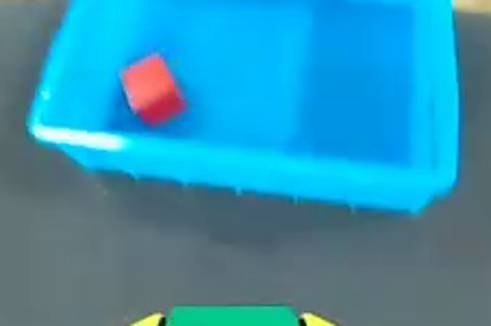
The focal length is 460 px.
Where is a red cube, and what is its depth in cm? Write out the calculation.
Pixel: (150, 88)
Edge pixels: (137, 64), (165, 120)
Size in pixels = √((165 - 137)² + (120 - 64)²) = 63 px
Physical size ≈ 4.1 cm
Distance from the camera = focal length · physical size / size in pixels = 460 · 4.1 / 63 = 29.9 cm
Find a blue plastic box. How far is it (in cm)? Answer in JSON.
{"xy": [300, 29], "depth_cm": 31.0}
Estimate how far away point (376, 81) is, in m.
0.288
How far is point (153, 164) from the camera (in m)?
0.254
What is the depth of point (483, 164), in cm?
26.0
